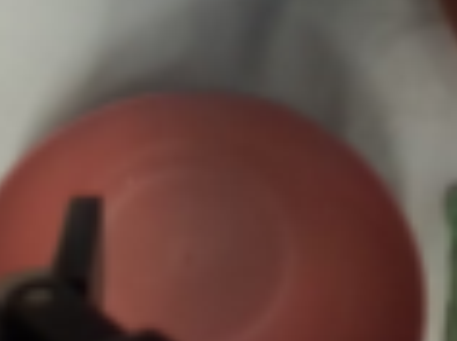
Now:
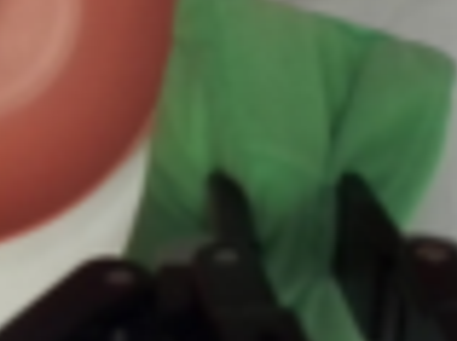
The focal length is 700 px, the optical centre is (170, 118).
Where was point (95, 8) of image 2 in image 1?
[302, 228]
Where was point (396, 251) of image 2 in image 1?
on the gripper
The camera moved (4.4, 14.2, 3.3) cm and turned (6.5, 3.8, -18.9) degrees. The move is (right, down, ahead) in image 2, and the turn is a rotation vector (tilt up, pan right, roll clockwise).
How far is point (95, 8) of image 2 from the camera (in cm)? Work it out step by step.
In image 1: (302, 228)
Lens distortion: small
With the camera's turn undone = (302, 228) rotated by (-6.5, -3.8, 18.9) degrees = (202, 339)
Disparity in y = 339 − 8 = 331 px
Pixels from centre = 339 − 118 = 221 px
Depth = (focal length × move down − pixels from centre × move ahead) ÷ disparity = (700 × 14.2 − 221 × 3.3) ÷ 331 = (9940 − 729.3) ÷ 331 = 9210.7 ÷ 331 = 27.8 cm
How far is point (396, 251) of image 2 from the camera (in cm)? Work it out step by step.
In image 1: it moves with the camera, so can't triangulate
Estimated depth ≈ 12.3 cm
